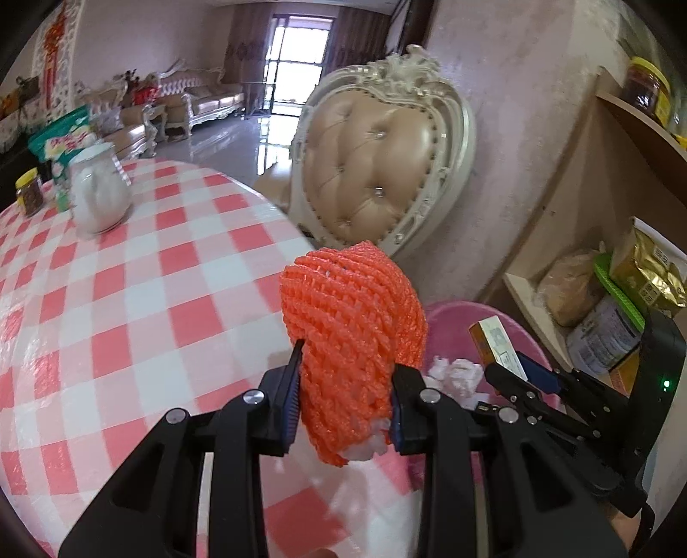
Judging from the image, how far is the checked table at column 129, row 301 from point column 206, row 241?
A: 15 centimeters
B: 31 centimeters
A
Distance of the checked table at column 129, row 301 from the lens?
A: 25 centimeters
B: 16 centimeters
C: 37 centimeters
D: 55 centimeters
A
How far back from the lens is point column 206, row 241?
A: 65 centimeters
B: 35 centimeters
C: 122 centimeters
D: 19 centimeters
B
